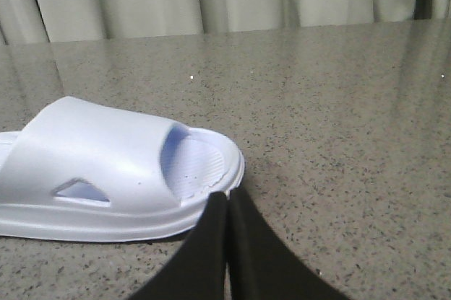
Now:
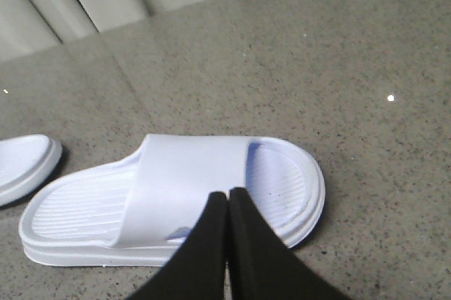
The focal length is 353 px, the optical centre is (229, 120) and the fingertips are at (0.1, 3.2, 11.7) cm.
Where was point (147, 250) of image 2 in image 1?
[26, 210]
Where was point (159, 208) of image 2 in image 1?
[53, 152]
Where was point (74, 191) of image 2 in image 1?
out of view
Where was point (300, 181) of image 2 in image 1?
[220, 164]
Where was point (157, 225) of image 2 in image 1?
[45, 170]
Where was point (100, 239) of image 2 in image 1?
out of view
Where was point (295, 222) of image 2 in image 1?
[204, 194]
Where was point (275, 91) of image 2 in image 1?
[214, 107]
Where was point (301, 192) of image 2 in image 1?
[218, 173]
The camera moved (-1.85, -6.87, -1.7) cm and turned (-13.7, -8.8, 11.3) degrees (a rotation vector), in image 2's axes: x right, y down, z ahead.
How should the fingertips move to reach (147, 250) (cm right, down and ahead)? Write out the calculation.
In image 1: (26, 210)
Lens distortion: small
Without the rotation = (26, 210) rotated by (13.7, 8.8, -11.3) degrees = (110, 150)
Shift in y = 150 - 250 = -100 px
Pixels from centre = 150 - 120 = 30 px
Depth = (focal length × move down - pixels from centre × move ahead) / shift = (353 × (-6.87) - 30 × (-1.7)) / (-100) = (-2425.11 - (-51)) / (-100) = -2374.11 / (-100) = 23.7 cm
Right of the camera = (x - centre x) × depth / focal length = (147 - 229) × 23.7 / 353 = -5.5 cm
Down from the camera = (y - centre y) × depth / focal length = (250 - 120) × 23.7 / 353 = 8.7 cm
From the fingertips = (right, down, depth) - fingertips = (-5.5, 8.7, 23.7) - (0.1, 3.2, 11.7) = (-5.6, 5.5, 12.0) cm
If I closed now, would that point be between the fingertips? no
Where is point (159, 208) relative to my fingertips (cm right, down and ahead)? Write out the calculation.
In image 1: (53, 152)
Lens distortion: small
Without the rotation = (53, 152) rotated by (13.7, 8.8, -11.3) degrees = (118, 95)
Shift in y = 95 - 208 = -113 px
Pixels from centre = 95 - 120 = -25 px
Depth = (focal length × move down - pixels from centre × move ahead) / shift = (353 × (-6.87) - (-25) × (-1.7)) / (-113) = (-2425.11 - 42.5) / (-113) = -2467.61 / (-113) = 21.8 cm
Right of the camera = (x - centre x) × depth / focal length = (159 - 229) × 21.8 / 353 = -4.3 cm
Down from the camera = (y - centre y) × depth / focal length = (208 - 120) × 21.8 / 353 = 5.4 cm
From the fingertips = (right, down, depth) - fingertips = (-4.3, 5.4, 21.8) - (0.1, 3.2, 11.7) = (-4.4, 2.2, 10.1) cm
If I closed now, would that point be between the fingertips? no
